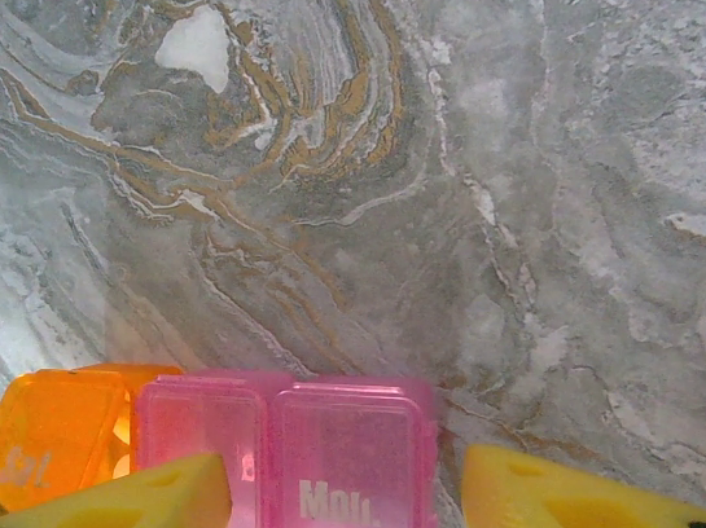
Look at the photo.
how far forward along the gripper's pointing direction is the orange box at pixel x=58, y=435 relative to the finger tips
roughly 0.3 inches
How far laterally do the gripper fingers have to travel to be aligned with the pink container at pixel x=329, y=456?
left by 0.1 inches
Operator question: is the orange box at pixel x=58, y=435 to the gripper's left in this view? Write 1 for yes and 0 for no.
1
